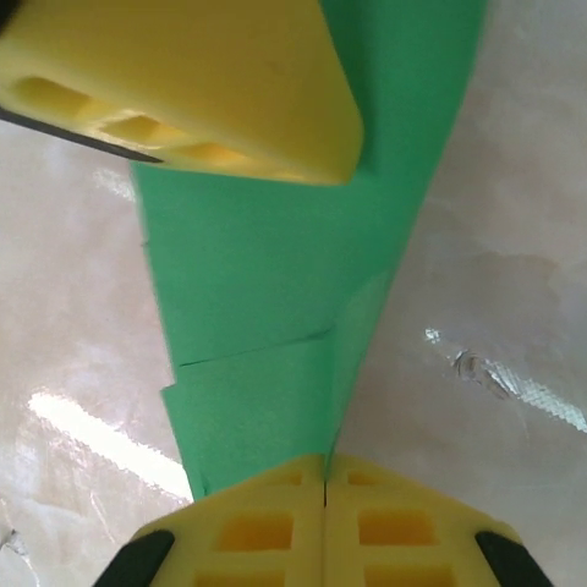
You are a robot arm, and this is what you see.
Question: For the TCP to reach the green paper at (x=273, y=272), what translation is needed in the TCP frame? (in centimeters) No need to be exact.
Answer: Travel 1 centimetre to the left, 3 centimetres up and 4 centimetres forward.

